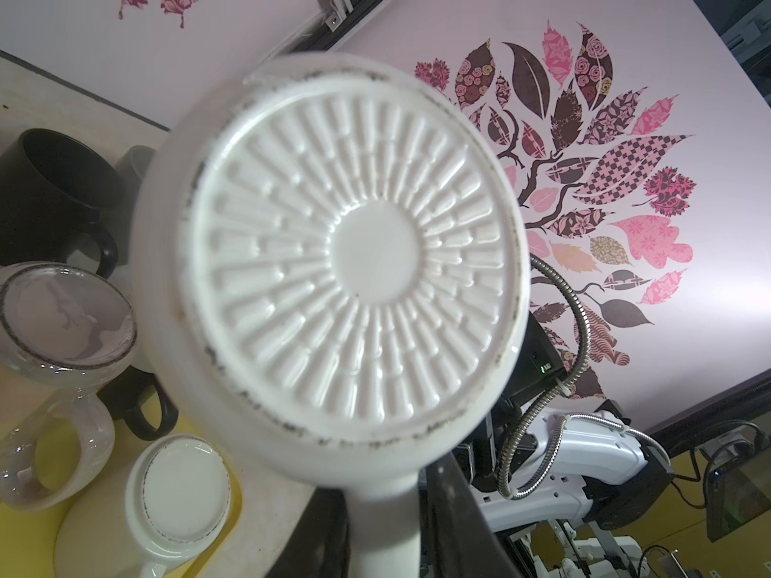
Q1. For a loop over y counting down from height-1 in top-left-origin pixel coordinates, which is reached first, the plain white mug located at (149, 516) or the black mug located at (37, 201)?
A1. The plain white mug.

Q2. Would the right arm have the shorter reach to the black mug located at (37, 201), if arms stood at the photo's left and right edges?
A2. No.

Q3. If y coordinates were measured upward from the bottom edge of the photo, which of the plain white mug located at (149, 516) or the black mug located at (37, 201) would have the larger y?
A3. The black mug.

